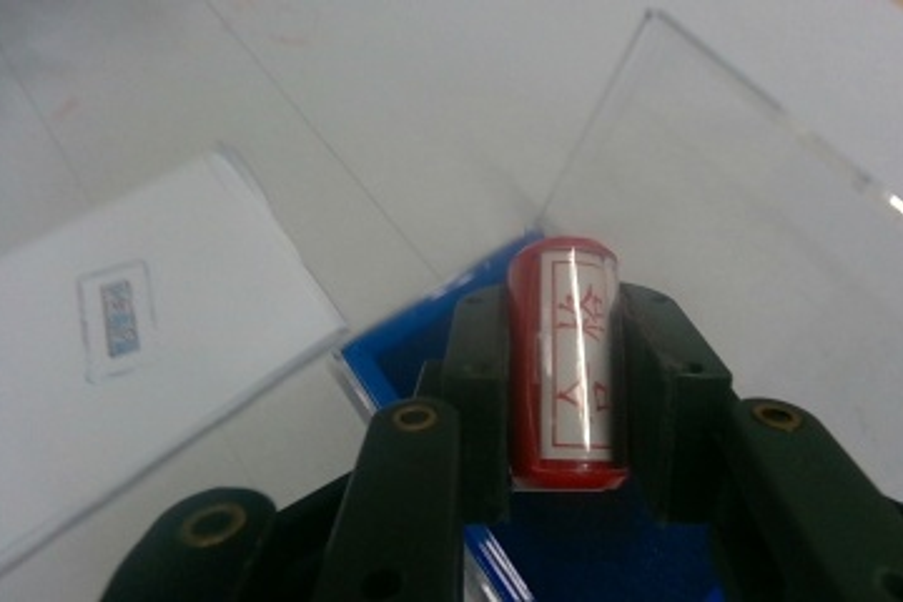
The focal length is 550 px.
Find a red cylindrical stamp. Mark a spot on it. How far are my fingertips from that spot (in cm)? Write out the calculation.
Where the fingertips would meet: at (556, 332), depth ≈ 11.2 cm
Red cylindrical stamp: at (568, 417), depth ≈ 8.7 cm
Forward = object depth - fingertip depth = 8.7 - 11.2 = -2.5 cm
Right of the fingertips ≈ 0.0 cm
Down from the fingertips ≈ 1.2 cm
Total distance = sqrt(forward^2 + right^2 + down^2) = sqrt((-2.5)^2 + 0.0^2 + 1.2^2) = 2.8 cm
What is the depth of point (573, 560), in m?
0.155
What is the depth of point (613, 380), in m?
0.091
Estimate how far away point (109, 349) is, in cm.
18.9
